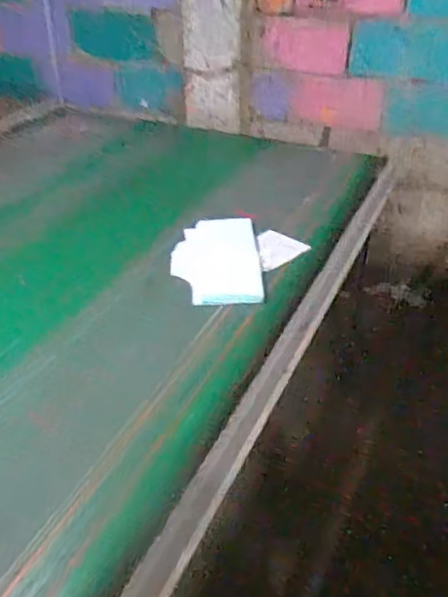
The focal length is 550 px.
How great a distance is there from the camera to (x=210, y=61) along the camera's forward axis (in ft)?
8.534

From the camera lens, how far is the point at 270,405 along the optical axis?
878 millimetres

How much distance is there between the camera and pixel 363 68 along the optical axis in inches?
99.98

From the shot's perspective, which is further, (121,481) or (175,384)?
(175,384)

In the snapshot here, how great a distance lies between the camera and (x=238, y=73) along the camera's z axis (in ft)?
8.666

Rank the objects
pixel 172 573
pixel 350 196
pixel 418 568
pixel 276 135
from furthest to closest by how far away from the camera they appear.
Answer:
pixel 276 135, pixel 350 196, pixel 418 568, pixel 172 573

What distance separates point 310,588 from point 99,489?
1.028ft

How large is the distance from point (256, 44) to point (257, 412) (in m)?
2.144

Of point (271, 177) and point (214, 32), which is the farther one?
point (214, 32)

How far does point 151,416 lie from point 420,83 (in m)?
2.228

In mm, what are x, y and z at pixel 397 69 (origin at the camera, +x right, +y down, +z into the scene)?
(766, -1008, 2504)

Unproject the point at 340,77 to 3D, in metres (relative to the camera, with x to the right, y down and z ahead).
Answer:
(0.533, -1.004, 2.579)

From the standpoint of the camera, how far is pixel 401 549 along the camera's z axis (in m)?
0.734

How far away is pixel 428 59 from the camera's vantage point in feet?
7.993

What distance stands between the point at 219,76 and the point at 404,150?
0.941 metres

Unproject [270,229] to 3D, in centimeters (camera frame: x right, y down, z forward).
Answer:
(11.3, -16.6, 135.1)

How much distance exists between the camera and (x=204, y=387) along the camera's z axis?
2.997 feet

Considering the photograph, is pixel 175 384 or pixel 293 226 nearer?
pixel 175 384

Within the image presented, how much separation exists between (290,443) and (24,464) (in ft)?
1.580

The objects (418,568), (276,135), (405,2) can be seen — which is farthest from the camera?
(276,135)

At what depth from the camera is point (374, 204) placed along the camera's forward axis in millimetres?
1426

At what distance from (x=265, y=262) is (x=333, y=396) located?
397 mm

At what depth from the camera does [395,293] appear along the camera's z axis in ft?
8.689
